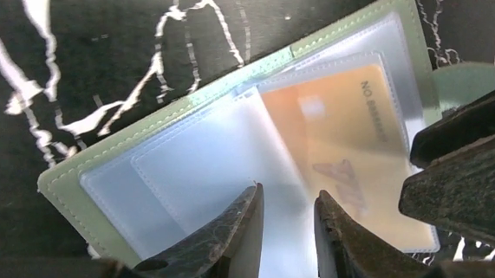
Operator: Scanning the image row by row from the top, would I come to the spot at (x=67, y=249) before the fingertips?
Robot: No.
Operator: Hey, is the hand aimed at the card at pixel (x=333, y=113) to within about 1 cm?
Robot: no
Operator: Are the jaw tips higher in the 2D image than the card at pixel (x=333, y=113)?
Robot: No.
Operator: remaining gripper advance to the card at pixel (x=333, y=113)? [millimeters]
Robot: 29 mm ahead.
